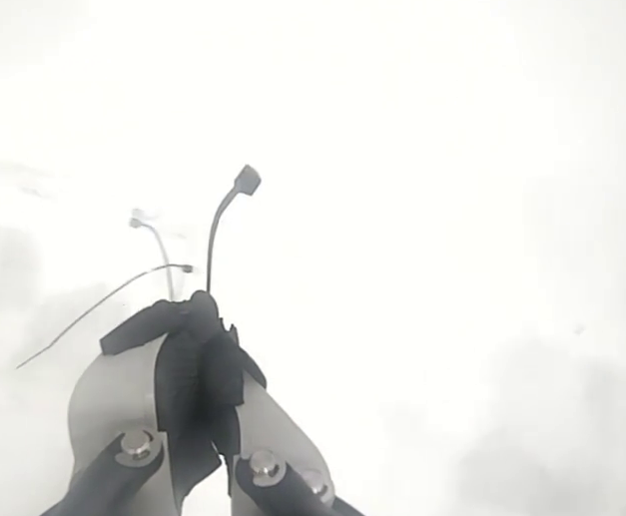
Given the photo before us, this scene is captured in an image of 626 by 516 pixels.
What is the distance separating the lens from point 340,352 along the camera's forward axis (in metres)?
0.28

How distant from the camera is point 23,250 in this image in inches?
7.24

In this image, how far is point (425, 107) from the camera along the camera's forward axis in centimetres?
30.3

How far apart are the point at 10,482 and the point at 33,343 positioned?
0.236ft

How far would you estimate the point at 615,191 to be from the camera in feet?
1.31

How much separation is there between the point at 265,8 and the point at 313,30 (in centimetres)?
2.8

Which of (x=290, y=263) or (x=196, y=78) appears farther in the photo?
(x=290, y=263)

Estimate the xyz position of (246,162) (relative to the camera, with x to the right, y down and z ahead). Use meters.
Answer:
(-0.038, -0.047, 0.243)

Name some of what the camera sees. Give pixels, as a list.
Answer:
- thin black plastic zip tie (246, 181)

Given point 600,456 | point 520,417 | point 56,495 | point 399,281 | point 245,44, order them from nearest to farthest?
point 56,495
point 245,44
point 399,281
point 520,417
point 600,456

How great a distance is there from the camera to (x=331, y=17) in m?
0.27

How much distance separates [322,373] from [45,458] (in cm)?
16.5

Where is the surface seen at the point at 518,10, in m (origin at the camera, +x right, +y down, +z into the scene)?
(0.113, -0.139, 0.337)

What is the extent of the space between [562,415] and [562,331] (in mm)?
71

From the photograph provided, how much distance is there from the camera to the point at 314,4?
263 millimetres

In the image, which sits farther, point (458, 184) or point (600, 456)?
point (600, 456)

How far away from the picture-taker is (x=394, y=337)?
0.30m

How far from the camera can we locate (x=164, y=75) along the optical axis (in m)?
0.22
